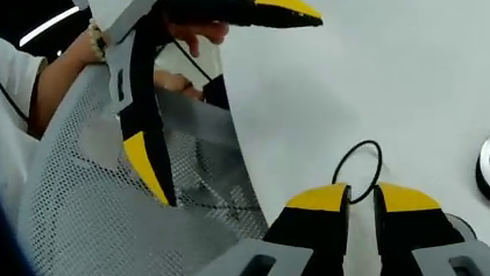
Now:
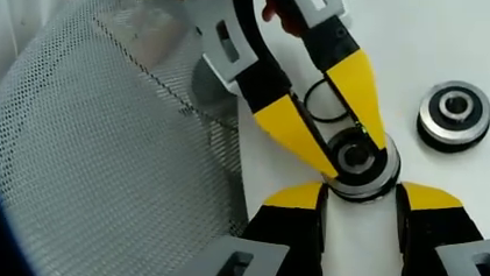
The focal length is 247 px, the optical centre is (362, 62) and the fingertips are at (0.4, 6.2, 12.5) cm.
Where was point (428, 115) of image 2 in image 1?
out of view
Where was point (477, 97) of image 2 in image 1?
out of view
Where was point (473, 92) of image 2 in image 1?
out of view
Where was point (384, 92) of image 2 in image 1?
[425, 152]
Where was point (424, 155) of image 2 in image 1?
out of view
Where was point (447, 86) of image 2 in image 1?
out of view
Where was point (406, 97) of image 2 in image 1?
[454, 148]
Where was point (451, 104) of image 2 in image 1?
out of view
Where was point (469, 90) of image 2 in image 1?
out of view
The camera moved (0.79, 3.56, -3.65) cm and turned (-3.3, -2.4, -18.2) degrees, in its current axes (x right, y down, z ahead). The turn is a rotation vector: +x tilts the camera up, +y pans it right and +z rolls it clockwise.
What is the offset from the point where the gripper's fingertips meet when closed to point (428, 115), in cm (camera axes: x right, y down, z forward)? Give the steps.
Match in image 1: out of view, so can't triangulate
Depth by eye ≈ 13.1 cm
Right of the camera ≈ 3.7 cm
Down from the camera ≈ 2.9 cm
From the fingertips = (right, down, depth) − fingertips = (3.7, 2.9, 13.1) − (0.4, 6.2, 12.5) = (3.3, -3.3, 0.6) cm
Between the fingers? no
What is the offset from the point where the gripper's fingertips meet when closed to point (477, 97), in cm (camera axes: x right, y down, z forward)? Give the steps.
Match in image 1: out of view, so can't triangulate
Depth by eye ≈ 13.1 cm
Right of the camera ≈ 6.7 cm
Down from the camera ≈ 2.0 cm
From the fingertips = (right, down, depth) − fingertips = (6.7, 2.0, 13.1) − (0.4, 6.2, 12.5) = (6.3, -4.2, 0.6) cm
Between the fingers? no
